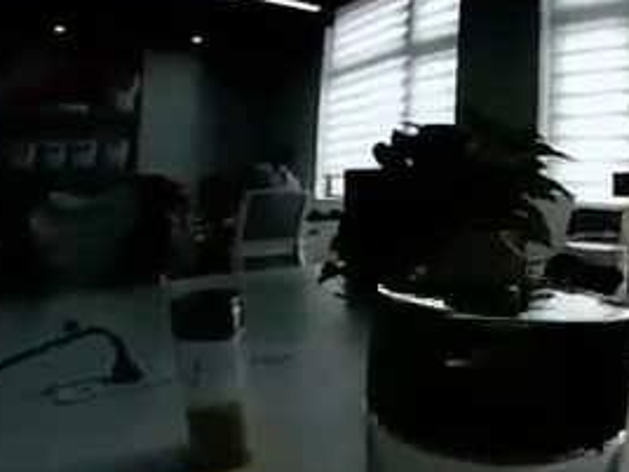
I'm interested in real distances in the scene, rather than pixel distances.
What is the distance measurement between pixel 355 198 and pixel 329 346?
0.56 meters

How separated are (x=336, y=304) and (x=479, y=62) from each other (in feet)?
8.00

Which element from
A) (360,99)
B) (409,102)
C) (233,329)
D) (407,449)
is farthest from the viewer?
(360,99)

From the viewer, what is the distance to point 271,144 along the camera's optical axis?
5135mm

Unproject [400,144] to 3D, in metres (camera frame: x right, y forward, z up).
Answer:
(0.165, 0.961, 0.182)

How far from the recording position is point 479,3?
2.77m

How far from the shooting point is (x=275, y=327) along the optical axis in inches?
28.69

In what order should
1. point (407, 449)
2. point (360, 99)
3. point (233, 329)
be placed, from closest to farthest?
1. point (407, 449)
2. point (233, 329)
3. point (360, 99)

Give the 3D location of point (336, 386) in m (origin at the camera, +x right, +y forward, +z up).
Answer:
(0.019, 0.491, -0.152)

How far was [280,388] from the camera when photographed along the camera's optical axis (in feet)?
1.60

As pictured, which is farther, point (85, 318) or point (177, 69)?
point (177, 69)

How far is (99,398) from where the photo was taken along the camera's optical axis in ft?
1.49

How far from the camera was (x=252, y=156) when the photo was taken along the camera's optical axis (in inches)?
215.67

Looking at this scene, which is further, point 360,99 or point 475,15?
point 360,99

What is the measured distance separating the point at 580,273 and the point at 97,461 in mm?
770

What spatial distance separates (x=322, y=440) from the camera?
0.37 m

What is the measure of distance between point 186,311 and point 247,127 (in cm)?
528.4

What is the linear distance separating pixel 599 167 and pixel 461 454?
101.96 inches

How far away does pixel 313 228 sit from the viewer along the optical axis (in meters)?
3.48

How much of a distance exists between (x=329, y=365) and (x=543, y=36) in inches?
100.61

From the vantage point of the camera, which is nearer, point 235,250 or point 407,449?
point 407,449

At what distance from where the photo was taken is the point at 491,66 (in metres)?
2.71

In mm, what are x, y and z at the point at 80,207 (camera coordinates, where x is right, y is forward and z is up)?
(-597, 1142, 76)
